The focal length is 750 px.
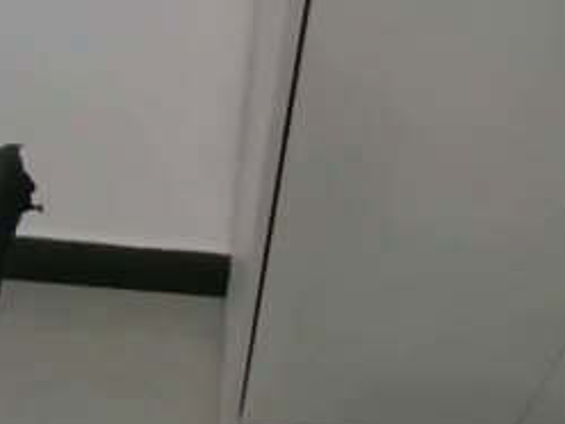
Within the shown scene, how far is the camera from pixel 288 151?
436 millimetres

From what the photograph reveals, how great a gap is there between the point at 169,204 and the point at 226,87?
0.16m

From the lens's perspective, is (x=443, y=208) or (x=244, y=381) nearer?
(x=443, y=208)

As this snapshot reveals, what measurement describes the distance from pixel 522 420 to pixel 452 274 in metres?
0.22

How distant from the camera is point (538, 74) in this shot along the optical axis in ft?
1.35

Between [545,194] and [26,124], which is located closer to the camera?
[545,194]

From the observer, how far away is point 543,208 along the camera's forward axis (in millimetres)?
479

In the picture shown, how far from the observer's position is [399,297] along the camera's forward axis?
53.4 centimetres

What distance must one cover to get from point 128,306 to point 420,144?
0.51 m

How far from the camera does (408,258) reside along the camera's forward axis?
1.662 ft

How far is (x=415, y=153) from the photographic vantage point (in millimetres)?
445

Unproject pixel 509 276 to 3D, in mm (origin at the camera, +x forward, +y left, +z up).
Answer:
(522, -156, -45)

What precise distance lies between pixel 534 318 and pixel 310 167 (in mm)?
226

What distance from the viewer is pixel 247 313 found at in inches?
21.17

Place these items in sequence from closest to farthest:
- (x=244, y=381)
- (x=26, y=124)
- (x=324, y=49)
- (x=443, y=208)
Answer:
(x=324, y=49) < (x=443, y=208) < (x=244, y=381) < (x=26, y=124)

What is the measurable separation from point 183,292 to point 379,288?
0.40 m

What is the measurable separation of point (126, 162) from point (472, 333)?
0.39 m

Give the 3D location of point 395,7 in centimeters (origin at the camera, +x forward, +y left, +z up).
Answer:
(37.9, -5.7, 10.4)

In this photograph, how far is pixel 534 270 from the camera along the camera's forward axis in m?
0.52

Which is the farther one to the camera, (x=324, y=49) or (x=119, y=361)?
(x=119, y=361)

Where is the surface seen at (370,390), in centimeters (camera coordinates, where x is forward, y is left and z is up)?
(61.5, -7.1, -14.6)

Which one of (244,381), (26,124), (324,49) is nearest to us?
(324,49)

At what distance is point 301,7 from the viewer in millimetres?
374
